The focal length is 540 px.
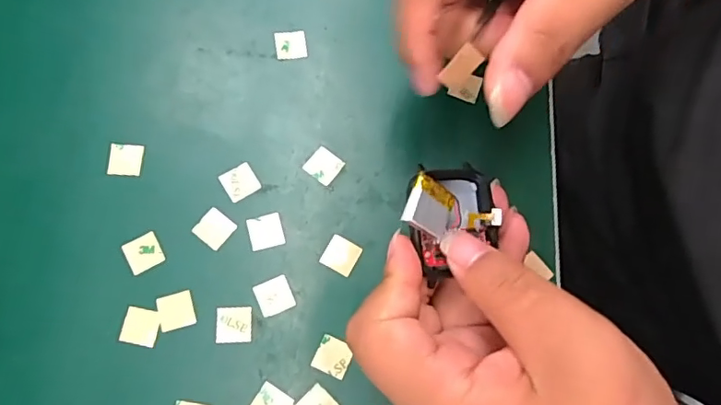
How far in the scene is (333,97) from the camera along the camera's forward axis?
0.276 metres

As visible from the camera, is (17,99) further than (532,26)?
Yes

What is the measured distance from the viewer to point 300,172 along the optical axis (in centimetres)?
26.3

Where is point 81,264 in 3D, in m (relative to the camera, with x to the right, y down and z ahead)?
(-0.128, 0.029, 0.247)

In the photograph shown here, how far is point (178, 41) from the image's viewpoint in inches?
10.95

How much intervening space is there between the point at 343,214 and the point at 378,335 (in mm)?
88

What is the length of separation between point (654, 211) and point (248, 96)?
0.773 feet

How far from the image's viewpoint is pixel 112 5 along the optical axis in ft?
0.924

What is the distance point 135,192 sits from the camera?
0.256m

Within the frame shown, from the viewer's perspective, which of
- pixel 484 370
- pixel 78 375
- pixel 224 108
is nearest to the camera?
pixel 484 370

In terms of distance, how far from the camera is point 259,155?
10.43 inches

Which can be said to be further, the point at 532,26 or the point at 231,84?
the point at 231,84

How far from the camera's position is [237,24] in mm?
283

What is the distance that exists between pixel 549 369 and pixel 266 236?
139 millimetres

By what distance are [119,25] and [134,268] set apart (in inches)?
5.03

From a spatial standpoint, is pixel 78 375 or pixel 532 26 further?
pixel 78 375

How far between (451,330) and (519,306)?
0.043m

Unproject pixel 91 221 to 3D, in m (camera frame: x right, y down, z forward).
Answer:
(-0.125, 0.009, 0.251)

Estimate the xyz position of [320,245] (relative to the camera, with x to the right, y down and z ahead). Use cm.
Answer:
(-1.9, 2.0, 25.5)

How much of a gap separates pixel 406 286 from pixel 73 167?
0.172 meters

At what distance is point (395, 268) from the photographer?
0.649 feet

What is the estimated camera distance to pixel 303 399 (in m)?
0.237

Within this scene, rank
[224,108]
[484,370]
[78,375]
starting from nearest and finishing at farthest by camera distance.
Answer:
[484,370]
[78,375]
[224,108]
